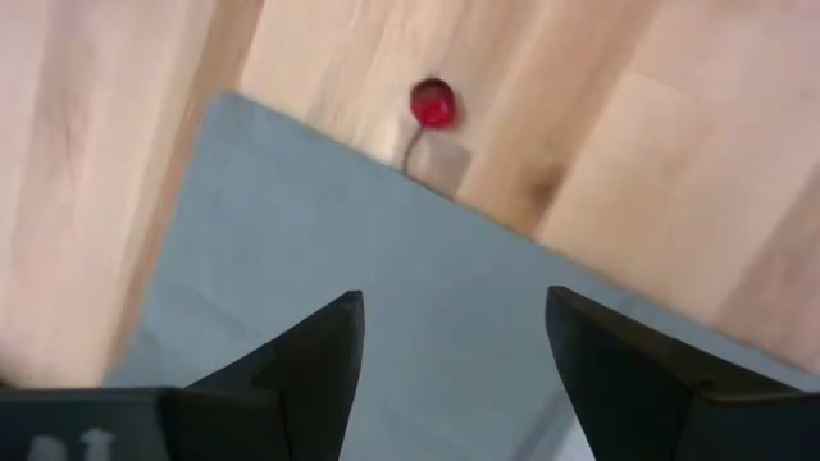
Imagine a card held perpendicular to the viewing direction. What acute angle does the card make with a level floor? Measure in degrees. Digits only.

17

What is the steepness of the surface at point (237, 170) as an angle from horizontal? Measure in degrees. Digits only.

0

